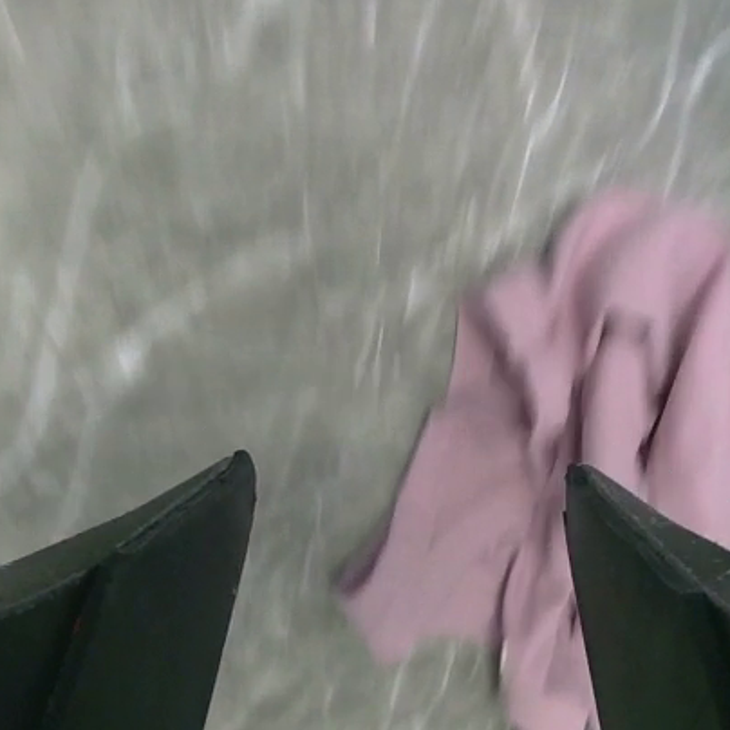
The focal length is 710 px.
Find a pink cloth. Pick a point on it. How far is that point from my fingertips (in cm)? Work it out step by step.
Where the fingertips would meet: at (406, 475), depth ≈ 14.9 cm
Pink cloth: at (604, 355), depth ≈ 38.2 cm
Ahead = object depth - fingertip depth = 38.2 - 14.9 = 23.3 cm
Right of the fingertips ≈ 9.7 cm
Down from the fingertips ≈ -3.7 cm
Distance = sqrt(ahead^2 + right^2 + down^2) = sqrt(23.3^2 + 9.7^2 + (-3.7)^2) = 25.5 cm
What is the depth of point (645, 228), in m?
0.414
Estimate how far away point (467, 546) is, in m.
0.372
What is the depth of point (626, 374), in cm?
38.5
